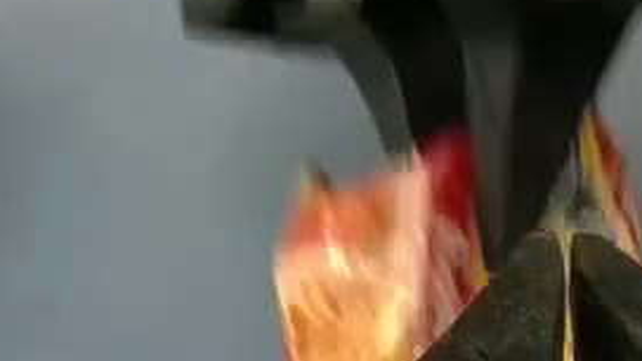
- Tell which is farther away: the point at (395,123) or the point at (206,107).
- the point at (206,107)
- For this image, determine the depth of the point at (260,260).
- 10.4 in
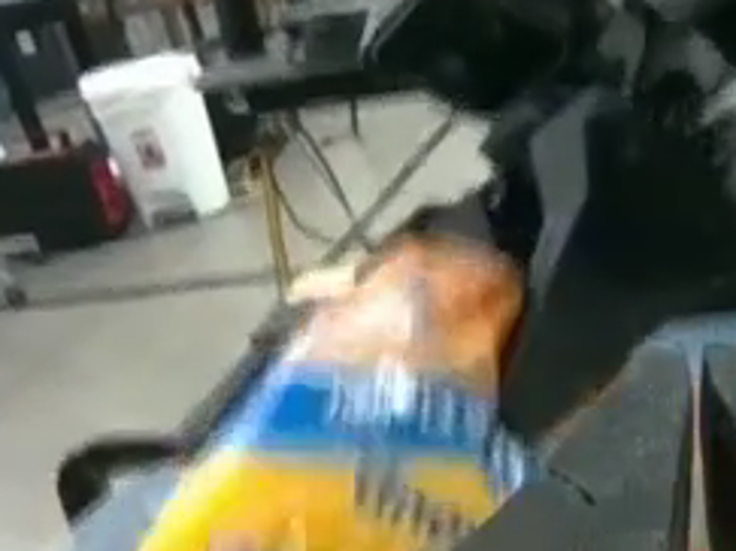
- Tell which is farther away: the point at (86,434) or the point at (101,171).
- the point at (101,171)
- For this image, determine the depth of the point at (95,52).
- 181.3 in
